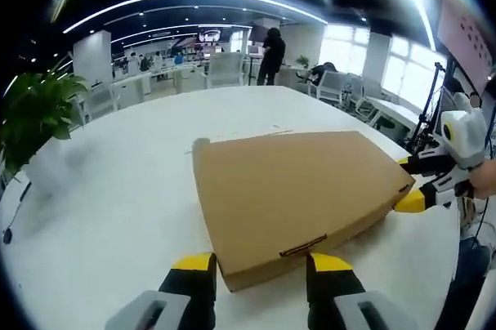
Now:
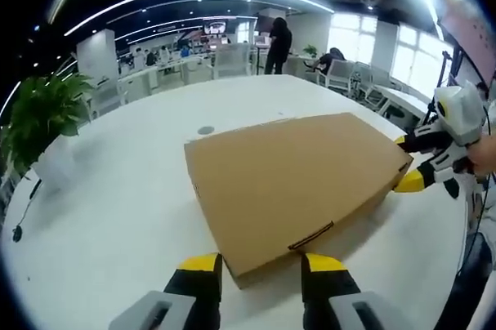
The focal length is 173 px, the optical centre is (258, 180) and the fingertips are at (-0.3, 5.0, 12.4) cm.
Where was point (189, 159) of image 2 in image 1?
[196, 163]
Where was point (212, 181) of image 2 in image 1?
[215, 186]
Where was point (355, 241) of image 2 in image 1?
[353, 255]
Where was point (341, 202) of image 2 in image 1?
[339, 217]
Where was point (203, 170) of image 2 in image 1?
[208, 175]
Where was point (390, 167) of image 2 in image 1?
[391, 187]
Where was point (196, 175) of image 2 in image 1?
[201, 179]
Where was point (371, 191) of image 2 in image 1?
[369, 208]
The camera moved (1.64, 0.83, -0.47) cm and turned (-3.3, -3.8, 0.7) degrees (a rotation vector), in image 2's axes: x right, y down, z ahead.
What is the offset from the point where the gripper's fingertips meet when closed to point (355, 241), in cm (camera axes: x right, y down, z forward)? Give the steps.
Match in image 1: (353, 255)
Lens distortion: too large to triangulate
Depth by eye ≈ 19.9 cm
Right of the camera ≈ 13.3 cm
Down from the camera ≈ 8.4 cm
Offset = (right, down, depth) − fingertips = (13.3, 8.4, 19.9) − (-0.3, 5.0, 12.4) = (13.6, 3.4, 7.5) cm
Between the fingers? no
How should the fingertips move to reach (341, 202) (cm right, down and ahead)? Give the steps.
Match in image 1: (339, 217)
Lens distortion: too large to triangulate
Depth by eye ≈ 13.6 cm
Right of the camera ≈ 7.2 cm
Down from the camera ≈ 2.0 cm
Offset = (right, down, depth) − fingertips = (7.2, 2.0, 13.6) − (-0.3, 5.0, 12.4) = (7.5, -3.0, 1.2) cm
Between the fingers? no
